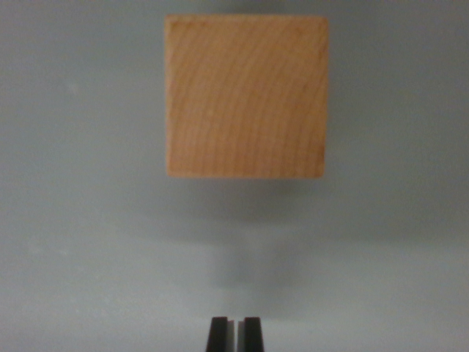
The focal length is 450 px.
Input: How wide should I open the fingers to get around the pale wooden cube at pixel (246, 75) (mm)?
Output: 43
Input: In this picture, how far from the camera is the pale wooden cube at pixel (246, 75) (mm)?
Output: 120
